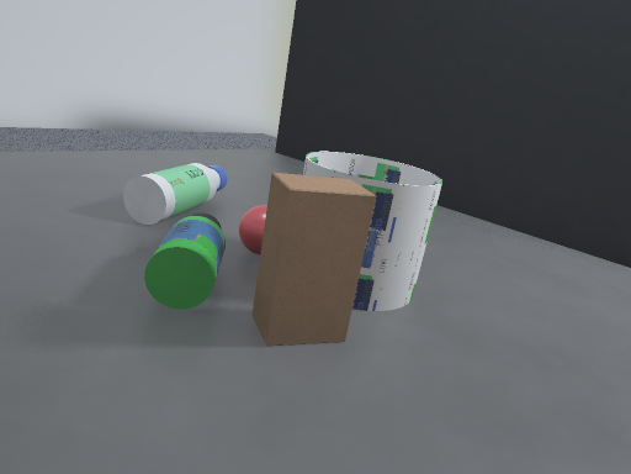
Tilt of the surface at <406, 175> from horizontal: 90°
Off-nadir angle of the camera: 71°
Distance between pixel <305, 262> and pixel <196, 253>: 7 cm
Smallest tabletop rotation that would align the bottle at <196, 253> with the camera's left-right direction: 86°
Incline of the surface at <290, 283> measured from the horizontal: 90°
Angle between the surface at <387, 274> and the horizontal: 90°
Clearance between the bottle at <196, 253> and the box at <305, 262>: 3 cm
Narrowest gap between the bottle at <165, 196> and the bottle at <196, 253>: 5 cm
